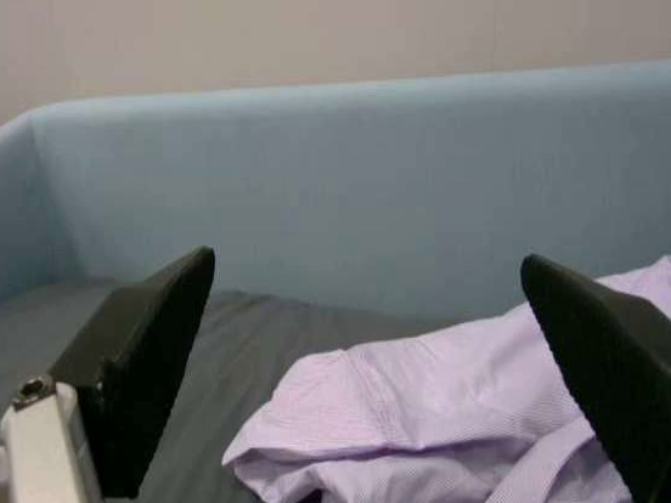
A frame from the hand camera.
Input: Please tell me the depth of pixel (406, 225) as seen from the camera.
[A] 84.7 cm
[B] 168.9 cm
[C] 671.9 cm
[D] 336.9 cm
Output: [A]
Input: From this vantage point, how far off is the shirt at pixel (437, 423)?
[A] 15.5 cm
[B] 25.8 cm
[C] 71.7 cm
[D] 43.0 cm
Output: [D]
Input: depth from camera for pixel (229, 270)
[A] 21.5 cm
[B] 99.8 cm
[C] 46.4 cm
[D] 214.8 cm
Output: [B]
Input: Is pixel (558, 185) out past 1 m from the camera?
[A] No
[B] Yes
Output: [A]
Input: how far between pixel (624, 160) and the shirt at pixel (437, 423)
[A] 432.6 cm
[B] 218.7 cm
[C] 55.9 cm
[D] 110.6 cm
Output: [C]
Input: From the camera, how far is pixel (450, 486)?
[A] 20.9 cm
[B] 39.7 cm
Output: [B]
